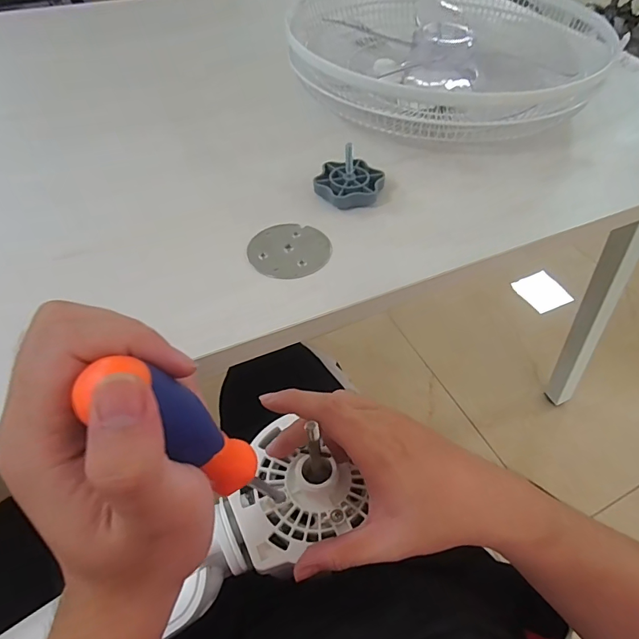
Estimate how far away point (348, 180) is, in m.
0.453
